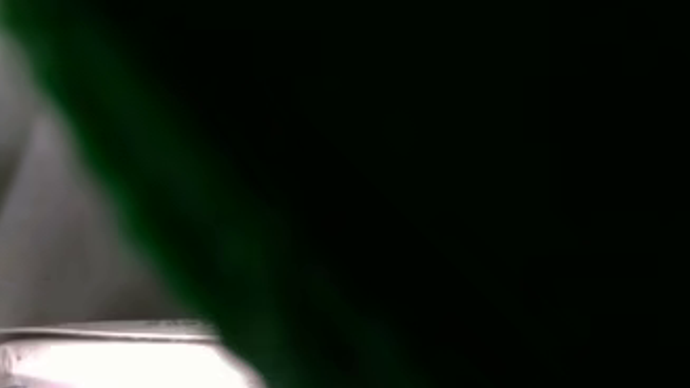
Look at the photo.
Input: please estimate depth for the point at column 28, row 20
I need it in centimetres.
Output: Approximately 9.1 centimeters
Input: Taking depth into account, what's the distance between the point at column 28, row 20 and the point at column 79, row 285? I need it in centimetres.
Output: Approximately 3.7 centimeters
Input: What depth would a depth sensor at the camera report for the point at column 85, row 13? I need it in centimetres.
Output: Approximately 8.9 centimeters
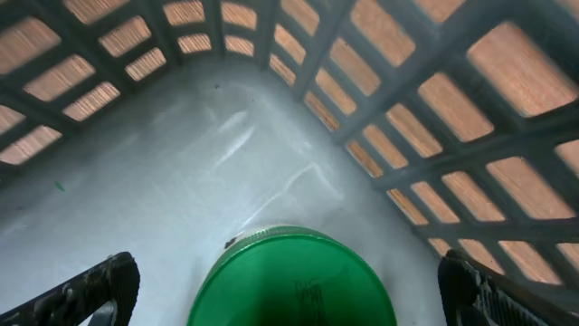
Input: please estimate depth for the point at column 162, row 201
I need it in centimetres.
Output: Approximately 16.7 centimeters
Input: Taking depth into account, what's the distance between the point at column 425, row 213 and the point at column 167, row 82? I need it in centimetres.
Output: Approximately 16.1 centimeters
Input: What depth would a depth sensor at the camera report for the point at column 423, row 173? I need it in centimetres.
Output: Approximately 12.7 centimeters
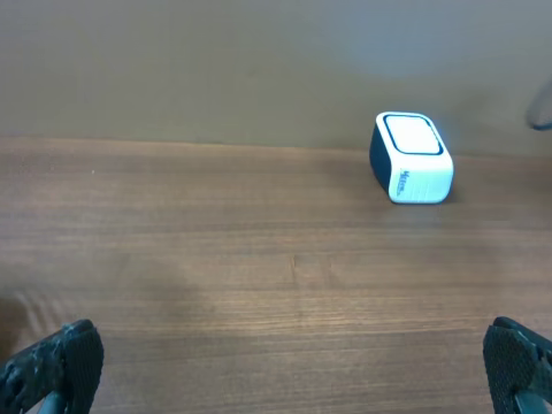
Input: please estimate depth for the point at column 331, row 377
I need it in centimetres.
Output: Approximately 27.4 centimeters
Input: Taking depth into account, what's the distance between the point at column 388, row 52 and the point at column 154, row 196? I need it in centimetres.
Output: Approximately 39.7 centimeters
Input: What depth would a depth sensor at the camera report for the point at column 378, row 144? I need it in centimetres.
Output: Approximately 52.0 centimeters
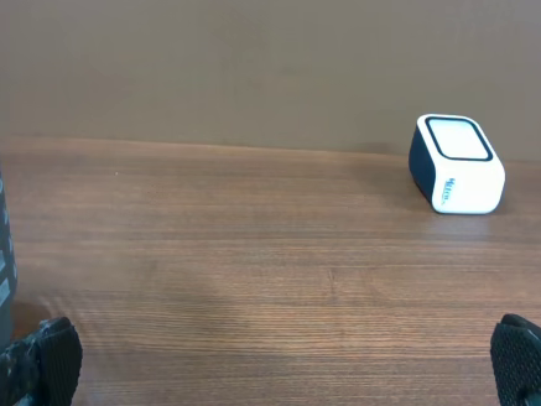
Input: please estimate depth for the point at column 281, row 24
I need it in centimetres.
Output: Approximately 53.4 centimeters
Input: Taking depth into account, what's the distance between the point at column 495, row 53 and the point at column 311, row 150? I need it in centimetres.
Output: Approximately 29.8 centimeters
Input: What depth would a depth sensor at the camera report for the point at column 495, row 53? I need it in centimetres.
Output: Approximately 55.3 centimeters
